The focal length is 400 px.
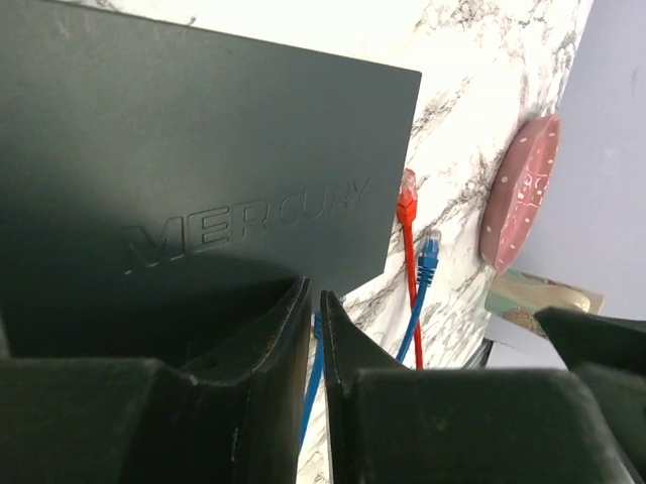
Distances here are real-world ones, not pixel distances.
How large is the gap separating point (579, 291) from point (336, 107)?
532mm

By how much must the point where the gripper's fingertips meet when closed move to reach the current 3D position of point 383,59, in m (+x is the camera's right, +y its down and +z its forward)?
(0.034, -0.108, 0.038)

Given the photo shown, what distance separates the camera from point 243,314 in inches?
5.22

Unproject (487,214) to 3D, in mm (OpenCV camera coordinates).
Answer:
(172, -35, 420)

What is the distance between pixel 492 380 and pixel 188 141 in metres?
0.09

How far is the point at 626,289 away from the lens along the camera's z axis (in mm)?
591

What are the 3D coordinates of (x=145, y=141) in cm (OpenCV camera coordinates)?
(-4.0, -2.3, 8.7)

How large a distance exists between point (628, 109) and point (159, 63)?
0.65 meters

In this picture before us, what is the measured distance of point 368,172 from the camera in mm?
163

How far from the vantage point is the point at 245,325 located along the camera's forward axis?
0.444 ft

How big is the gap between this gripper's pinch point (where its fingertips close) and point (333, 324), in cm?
4.5

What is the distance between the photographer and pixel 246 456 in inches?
2.38

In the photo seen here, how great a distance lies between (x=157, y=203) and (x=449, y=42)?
211mm

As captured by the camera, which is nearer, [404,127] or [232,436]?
[232,436]

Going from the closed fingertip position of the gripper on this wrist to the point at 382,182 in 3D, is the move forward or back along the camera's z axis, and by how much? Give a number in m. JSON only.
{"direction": "forward", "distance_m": 0.024}

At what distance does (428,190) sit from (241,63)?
20.7cm

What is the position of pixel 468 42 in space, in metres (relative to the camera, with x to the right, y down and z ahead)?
(0.092, -0.132, 0.253)

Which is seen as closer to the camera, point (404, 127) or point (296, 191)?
point (296, 191)

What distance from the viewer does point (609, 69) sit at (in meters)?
0.53

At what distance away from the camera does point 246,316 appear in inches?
5.26

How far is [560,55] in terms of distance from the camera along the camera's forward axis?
45.7 cm

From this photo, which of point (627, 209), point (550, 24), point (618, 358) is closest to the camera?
point (618, 358)

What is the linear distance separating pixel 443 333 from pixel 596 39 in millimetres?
453

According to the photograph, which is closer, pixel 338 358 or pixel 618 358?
pixel 338 358

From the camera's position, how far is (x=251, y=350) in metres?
0.09

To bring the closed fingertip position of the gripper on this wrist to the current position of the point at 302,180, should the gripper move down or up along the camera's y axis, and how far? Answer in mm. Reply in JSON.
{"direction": "up", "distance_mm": 41}

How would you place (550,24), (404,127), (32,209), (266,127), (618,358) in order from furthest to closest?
(550,24)
(618,358)
(404,127)
(266,127)
(32,209)
